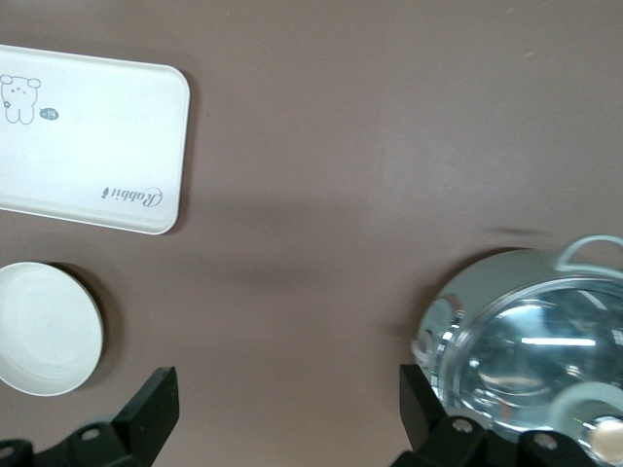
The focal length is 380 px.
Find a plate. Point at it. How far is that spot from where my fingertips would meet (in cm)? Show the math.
Where the fingertips would meet: at (289, 372), depth ≈ 16.4 cm
Plate: at (45, 332), depth ≈ 55.2 cm
Ahead = object depth − fingertip depth = 55.2 − 16.4 = 38.8 cm
Right of the fingertips ≈ -38.7 cm
Down from the fingertips ≈ 8.4 cm
Straight-line distance = √(ahead² + right² + down²) = √(38.8² + (-38.7)² + 8.4²) = 55.4 cm
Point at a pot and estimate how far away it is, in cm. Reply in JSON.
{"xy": [531, 341], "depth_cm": 42.4}
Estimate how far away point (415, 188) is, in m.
0.47
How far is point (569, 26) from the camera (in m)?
0.42
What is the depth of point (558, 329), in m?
0.42
